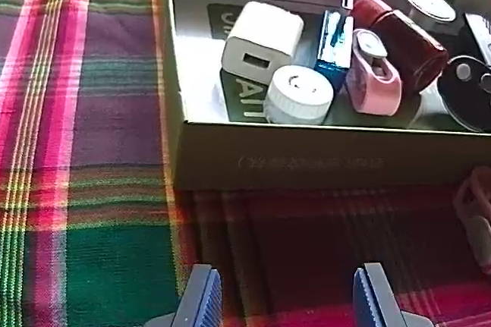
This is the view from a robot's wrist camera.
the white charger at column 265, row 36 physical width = 3 centimeters
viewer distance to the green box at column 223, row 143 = 15 centimeters
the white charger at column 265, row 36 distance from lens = 21 centimeters
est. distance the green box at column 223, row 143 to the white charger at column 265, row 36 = 8 centimeters
